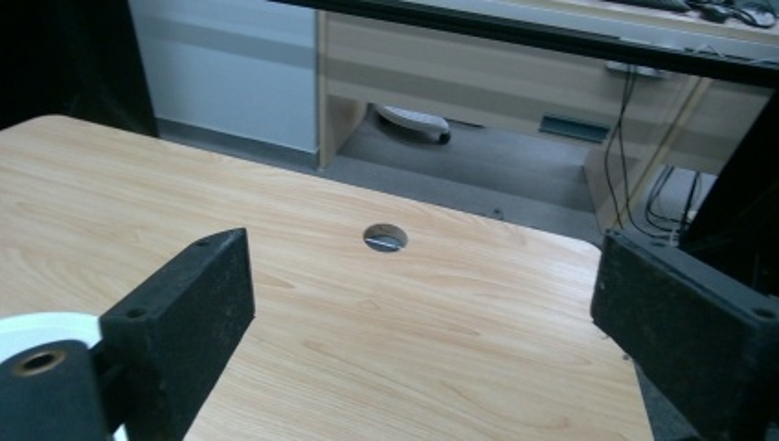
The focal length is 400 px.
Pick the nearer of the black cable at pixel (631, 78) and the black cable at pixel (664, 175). The black cable at pixel (631, 78).
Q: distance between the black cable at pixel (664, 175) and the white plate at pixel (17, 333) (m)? About 1.926 m.
